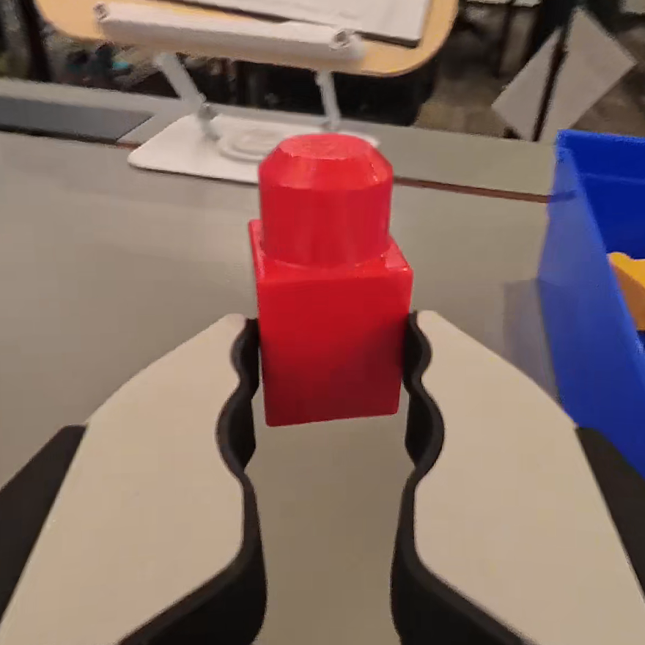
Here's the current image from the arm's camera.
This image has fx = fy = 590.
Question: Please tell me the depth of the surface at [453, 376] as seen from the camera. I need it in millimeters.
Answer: 103

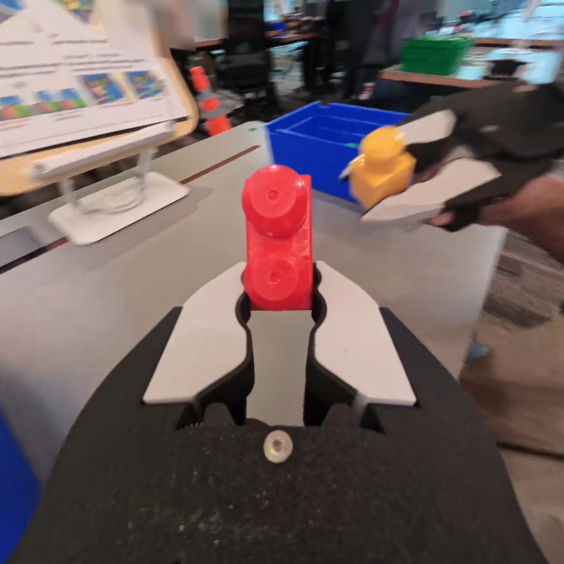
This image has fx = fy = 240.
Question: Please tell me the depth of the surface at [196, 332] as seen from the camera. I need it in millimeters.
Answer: 81

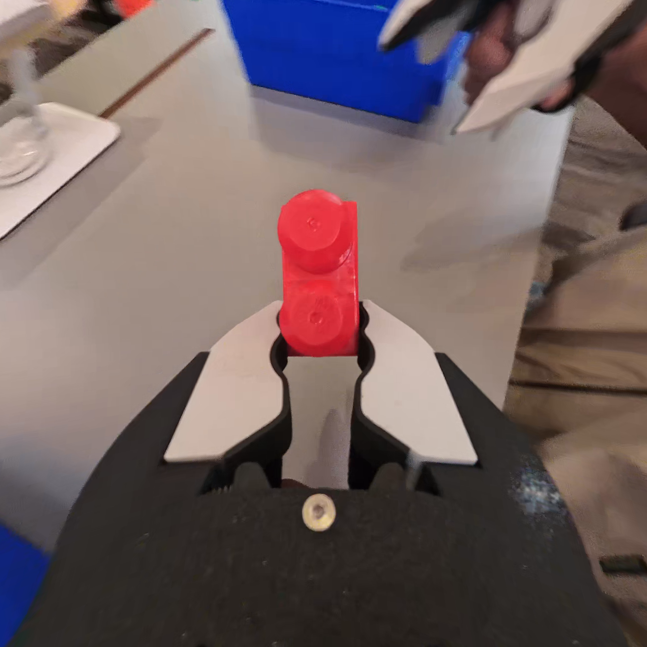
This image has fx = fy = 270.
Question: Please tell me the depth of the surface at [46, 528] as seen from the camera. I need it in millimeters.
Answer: 199

